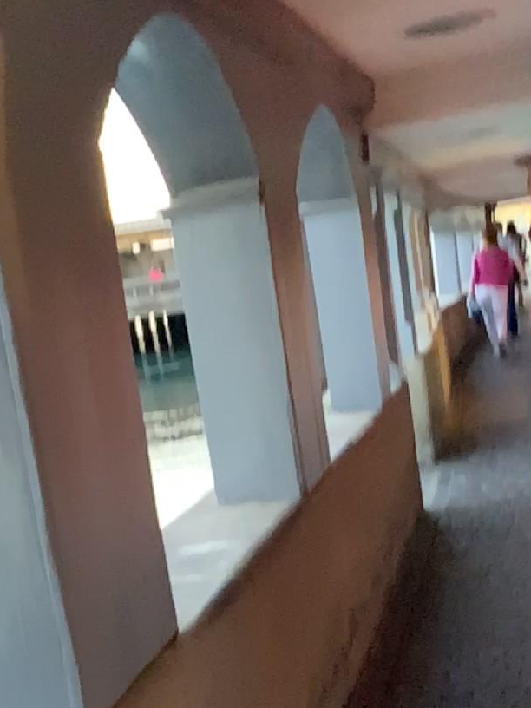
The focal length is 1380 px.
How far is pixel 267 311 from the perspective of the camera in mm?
4467

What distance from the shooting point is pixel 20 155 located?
226 cm

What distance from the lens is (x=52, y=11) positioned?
2.40 meters

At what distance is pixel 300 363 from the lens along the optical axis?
4544mm

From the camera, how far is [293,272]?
4.55 meters

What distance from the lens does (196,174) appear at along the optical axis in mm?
3946

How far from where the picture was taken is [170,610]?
281 cm

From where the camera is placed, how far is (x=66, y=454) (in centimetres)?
230

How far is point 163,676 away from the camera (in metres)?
2.59
